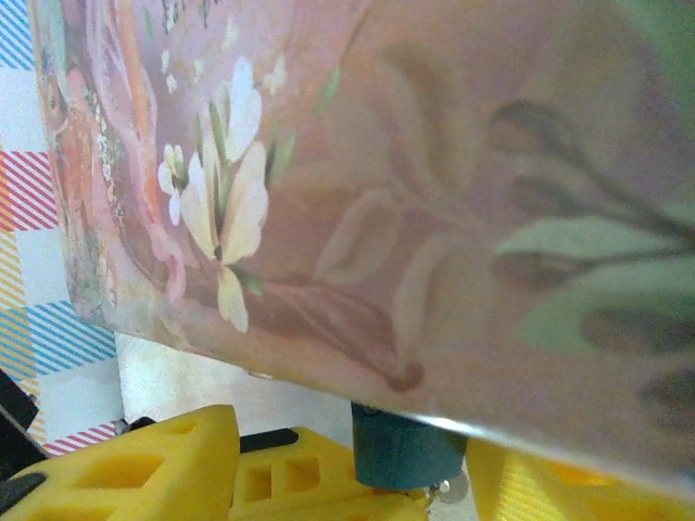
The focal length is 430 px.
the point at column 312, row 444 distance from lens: 4.8 inches.
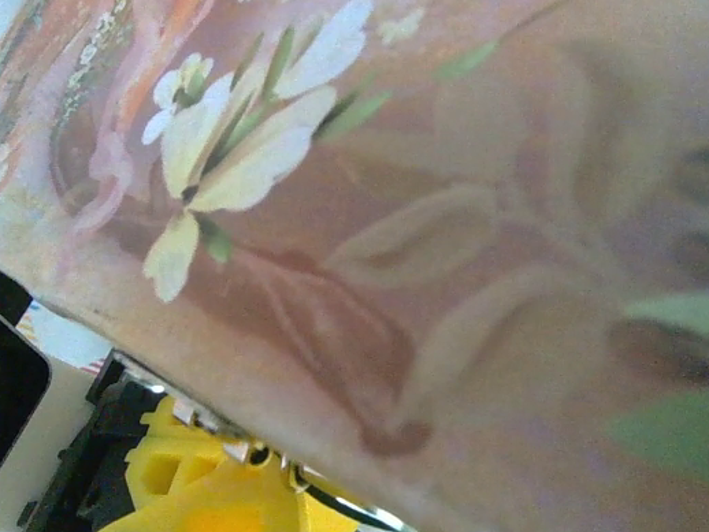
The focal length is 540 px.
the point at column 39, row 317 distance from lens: 22.4 inches.
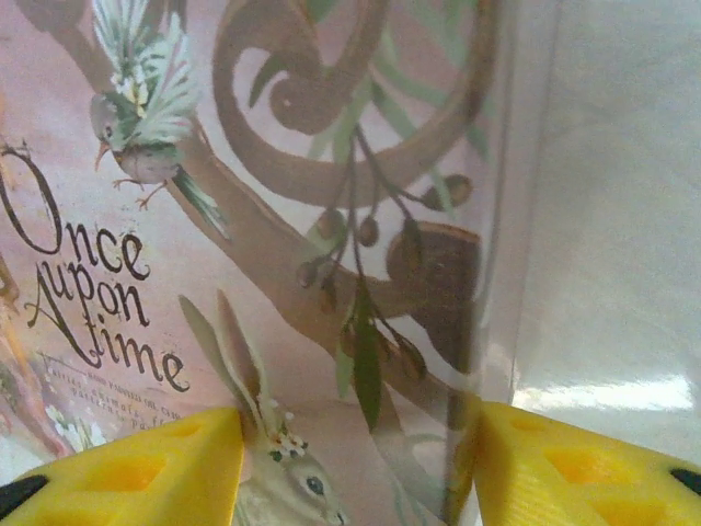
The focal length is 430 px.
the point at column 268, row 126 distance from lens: 2.8 inches.
